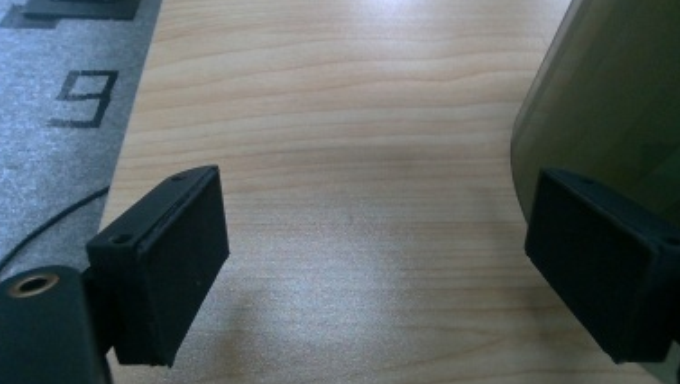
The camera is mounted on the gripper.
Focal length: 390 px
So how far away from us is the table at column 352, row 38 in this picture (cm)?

18.4 cm

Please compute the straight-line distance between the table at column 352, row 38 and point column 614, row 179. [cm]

13.0 cm

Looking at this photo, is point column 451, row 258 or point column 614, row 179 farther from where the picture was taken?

point column 451, row 258

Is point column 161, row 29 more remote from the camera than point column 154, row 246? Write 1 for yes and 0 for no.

1

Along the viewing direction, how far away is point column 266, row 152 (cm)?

14.6 cm

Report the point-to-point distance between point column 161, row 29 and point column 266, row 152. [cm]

9.0 cm

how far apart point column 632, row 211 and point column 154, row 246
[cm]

8.9 cm

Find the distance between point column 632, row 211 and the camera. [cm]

7.3 cm

